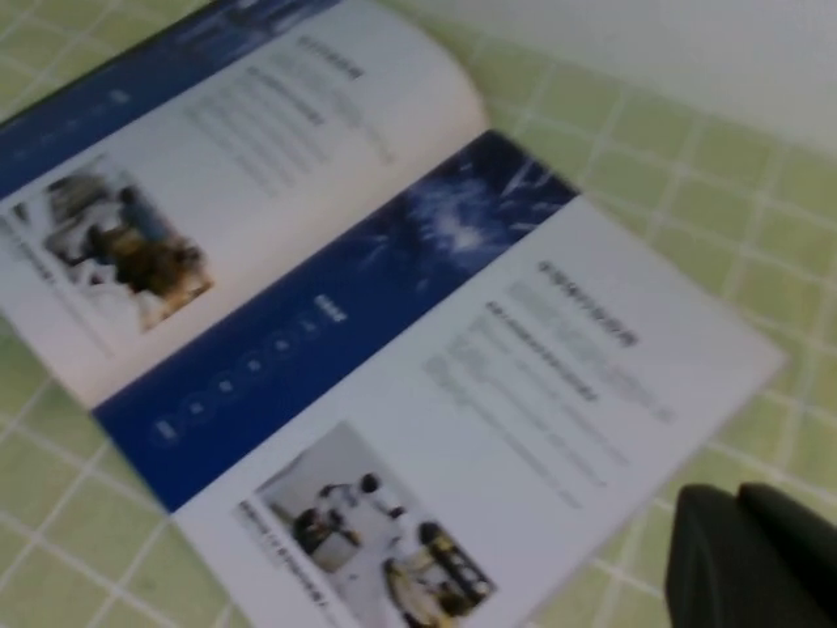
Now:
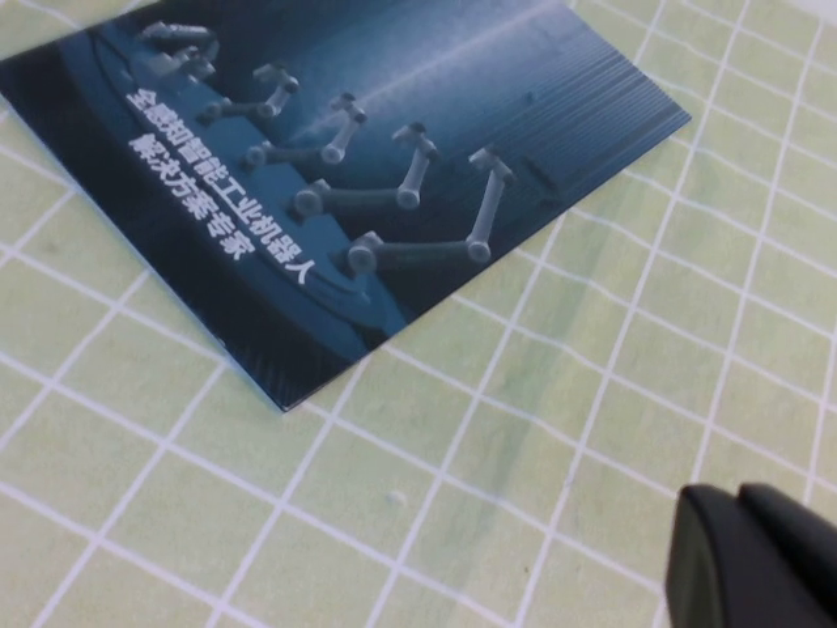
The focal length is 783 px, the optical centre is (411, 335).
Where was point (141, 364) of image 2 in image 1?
out of view
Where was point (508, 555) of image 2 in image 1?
out of view
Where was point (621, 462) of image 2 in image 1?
out of view
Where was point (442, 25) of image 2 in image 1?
[510, 285]
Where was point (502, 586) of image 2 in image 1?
out of view
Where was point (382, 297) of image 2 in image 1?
out of view
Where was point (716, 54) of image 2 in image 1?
[826, 273]
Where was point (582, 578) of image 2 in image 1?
out of view
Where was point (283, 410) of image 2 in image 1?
out of view
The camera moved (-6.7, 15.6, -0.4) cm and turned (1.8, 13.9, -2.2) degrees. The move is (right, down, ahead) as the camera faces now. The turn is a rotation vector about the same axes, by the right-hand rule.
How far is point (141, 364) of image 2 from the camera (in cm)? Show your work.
Match in image 1: out of view, so can't triangulate
Depth ≈ 30.3 cm
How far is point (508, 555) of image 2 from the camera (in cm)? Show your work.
Match in image 1: out of view, so can't triangulate
Depth ≈ 29.6 cm
